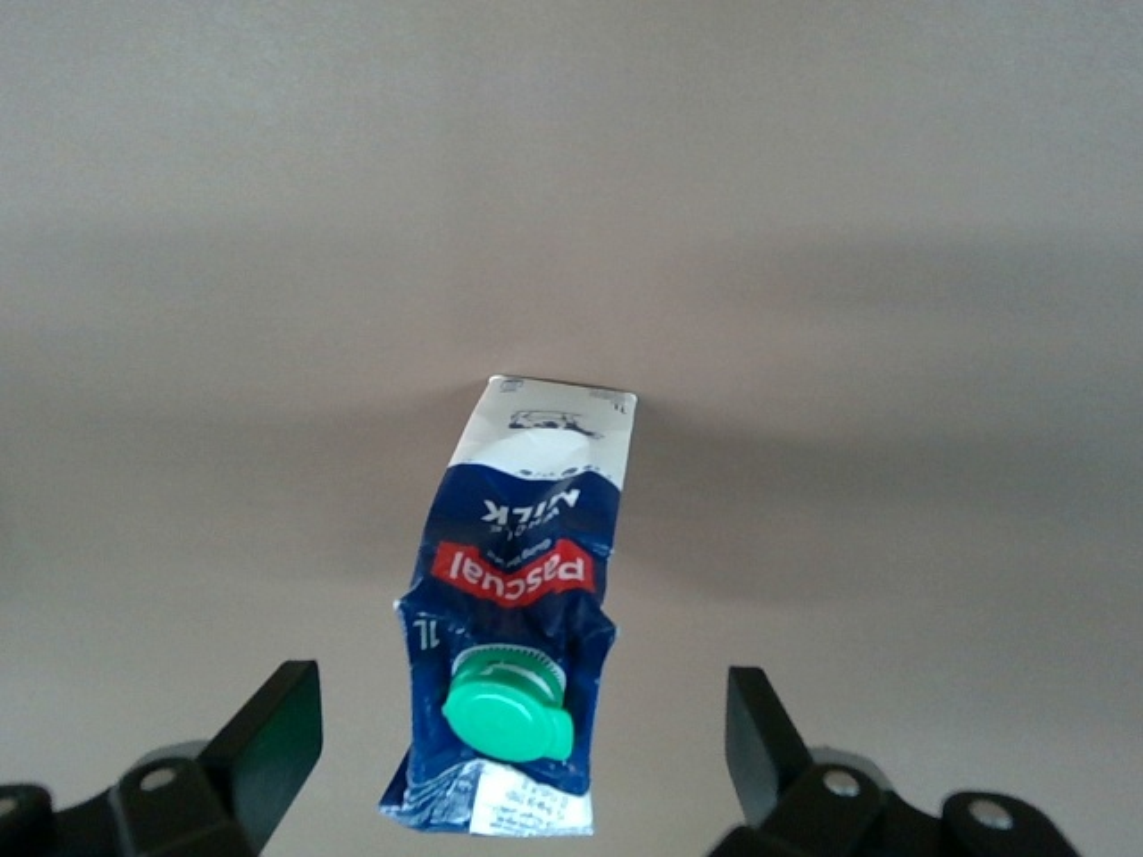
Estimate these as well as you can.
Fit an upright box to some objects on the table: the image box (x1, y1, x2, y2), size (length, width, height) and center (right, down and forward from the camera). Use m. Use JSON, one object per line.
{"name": "blue milk carton", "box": [380, 377, 636, 837], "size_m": [0.076, 0.064, 0.196], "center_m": [-0.012, 0.043, 0.268]}

